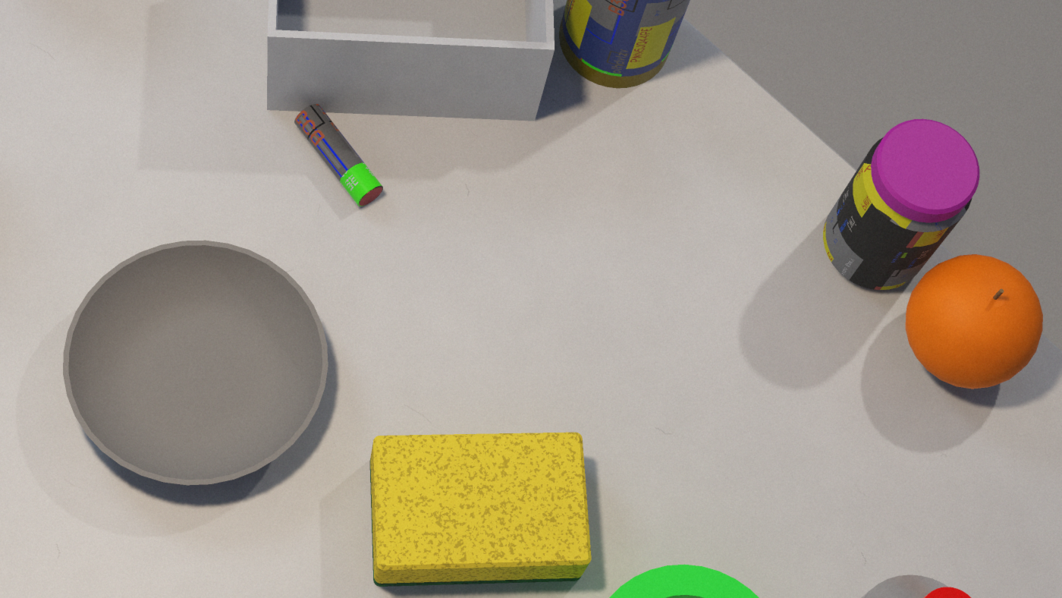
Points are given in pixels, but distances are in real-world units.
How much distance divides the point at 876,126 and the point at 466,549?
3.661 feet

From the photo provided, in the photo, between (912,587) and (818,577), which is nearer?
(912,587)

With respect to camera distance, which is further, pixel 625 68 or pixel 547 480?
pixel 625 68

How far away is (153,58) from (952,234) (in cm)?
106.0

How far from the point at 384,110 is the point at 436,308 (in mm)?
128

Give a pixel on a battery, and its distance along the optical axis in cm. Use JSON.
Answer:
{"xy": [338, 155], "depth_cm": 111.4}

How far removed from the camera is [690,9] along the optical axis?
2.033m

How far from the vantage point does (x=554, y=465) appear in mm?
1037

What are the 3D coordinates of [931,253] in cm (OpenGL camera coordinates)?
(23.2, 2.7, -110.6)

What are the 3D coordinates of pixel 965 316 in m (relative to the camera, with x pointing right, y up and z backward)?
(0.243, -0.010, -1.071)

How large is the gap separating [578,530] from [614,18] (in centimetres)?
29.8

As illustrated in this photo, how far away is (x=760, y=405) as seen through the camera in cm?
110.7

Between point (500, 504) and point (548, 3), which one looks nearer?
point (500, 504)

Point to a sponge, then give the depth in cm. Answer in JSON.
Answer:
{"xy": [479, 508], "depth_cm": 102.2}

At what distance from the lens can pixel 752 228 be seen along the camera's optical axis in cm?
115.1

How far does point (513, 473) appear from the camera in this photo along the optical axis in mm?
1032

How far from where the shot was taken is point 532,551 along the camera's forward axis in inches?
40.03

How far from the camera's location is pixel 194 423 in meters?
1.055

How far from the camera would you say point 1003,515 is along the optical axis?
3.610 ft
